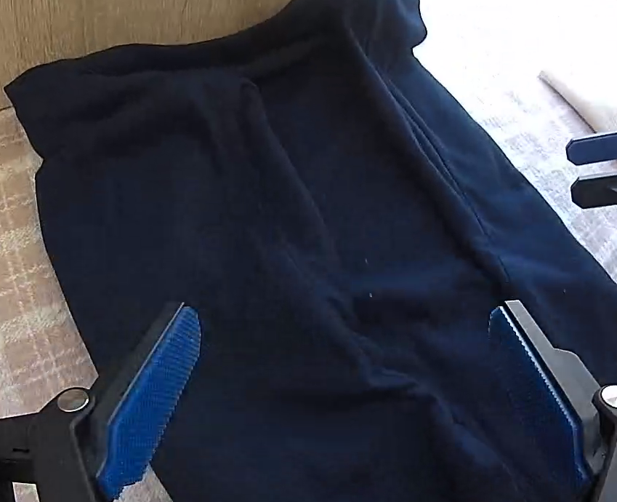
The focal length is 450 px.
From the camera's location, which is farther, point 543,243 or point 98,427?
point 543,243

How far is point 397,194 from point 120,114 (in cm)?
14.7

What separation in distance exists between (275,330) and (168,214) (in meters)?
0.071

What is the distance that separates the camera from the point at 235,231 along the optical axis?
19.3cm

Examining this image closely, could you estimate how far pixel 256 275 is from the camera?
0.185 metres

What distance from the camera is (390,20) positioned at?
258 mm

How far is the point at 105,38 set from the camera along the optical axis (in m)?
0.212

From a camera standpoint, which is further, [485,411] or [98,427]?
[485,411]

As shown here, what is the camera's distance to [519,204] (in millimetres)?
245

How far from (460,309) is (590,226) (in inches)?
6.06

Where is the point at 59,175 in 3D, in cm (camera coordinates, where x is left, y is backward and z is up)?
(12.0, -18.9, 3.2)

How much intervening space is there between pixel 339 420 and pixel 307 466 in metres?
0.022

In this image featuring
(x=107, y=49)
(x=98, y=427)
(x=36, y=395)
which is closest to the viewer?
(x=98, y=427)

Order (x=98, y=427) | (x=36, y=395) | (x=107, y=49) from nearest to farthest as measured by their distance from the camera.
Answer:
(x=98, y=427) < (x=36, y=395) < (x=107, y=49)

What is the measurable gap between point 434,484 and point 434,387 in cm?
4.5

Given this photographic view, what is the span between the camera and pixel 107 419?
0.241ft

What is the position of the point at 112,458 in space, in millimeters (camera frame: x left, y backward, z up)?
(35, -68, -38)

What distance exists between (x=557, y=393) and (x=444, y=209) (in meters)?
0.160

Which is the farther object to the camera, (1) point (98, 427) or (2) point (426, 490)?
(2) point (426, 490)

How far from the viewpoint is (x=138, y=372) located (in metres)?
0.086

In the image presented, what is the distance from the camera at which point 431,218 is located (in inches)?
8.80

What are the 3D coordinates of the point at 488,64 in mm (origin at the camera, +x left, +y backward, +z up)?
(-153, -334, 156)

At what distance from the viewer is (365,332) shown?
19.0 cm
